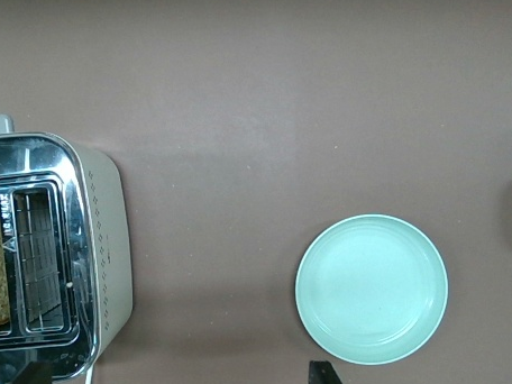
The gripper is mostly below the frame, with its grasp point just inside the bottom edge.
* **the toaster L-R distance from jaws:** 140 mm to the left
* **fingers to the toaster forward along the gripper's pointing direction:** 257 mm
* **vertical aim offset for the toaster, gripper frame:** 55 mm up
